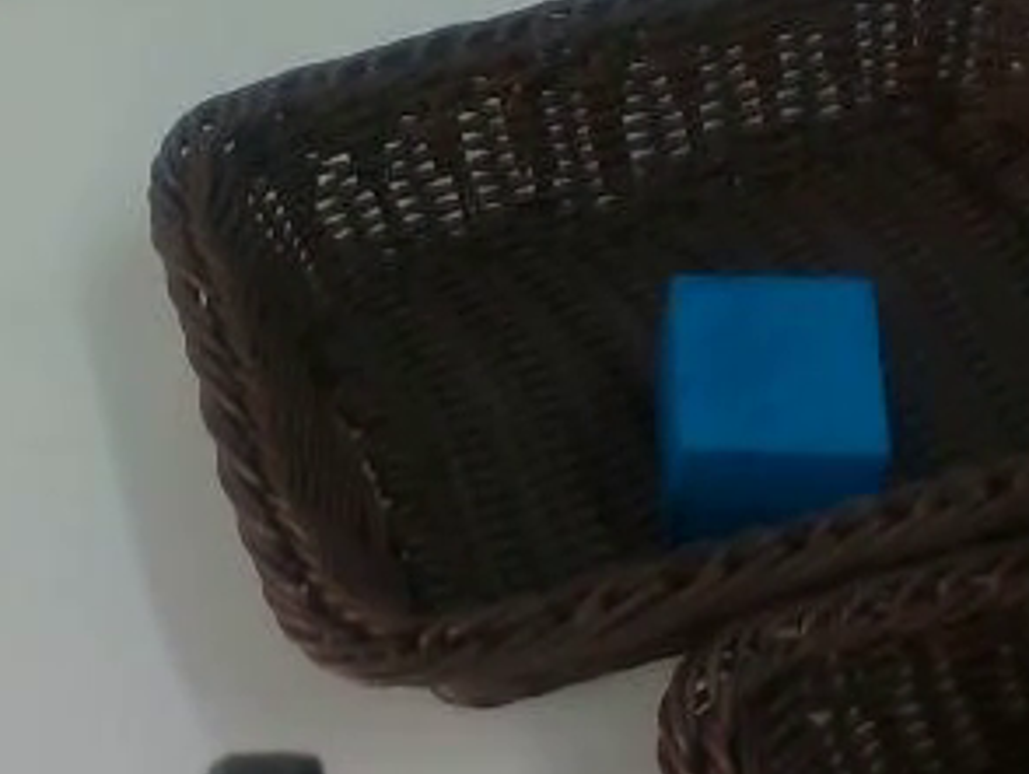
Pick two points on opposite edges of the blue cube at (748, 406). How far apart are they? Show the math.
Real span ≈ 5.2 cm
Edge pixels: (659, 410), (883, 400)
Apparent span = sqrt((883 - 659)^2 + (410 - 400)^2) = 224 px
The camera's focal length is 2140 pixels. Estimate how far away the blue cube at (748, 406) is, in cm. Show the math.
Distance from the camera = focal length * real span / apparent span = 2140 * 5.2 / 224 = 49.7 cm
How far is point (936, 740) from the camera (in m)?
0.493
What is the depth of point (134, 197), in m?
0.656
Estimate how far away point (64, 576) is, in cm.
56.9
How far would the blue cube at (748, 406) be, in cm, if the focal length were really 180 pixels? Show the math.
Distance from the camera = focal length * real span / apparent span = 180 * 5.2 / 224 = 4.2 cm
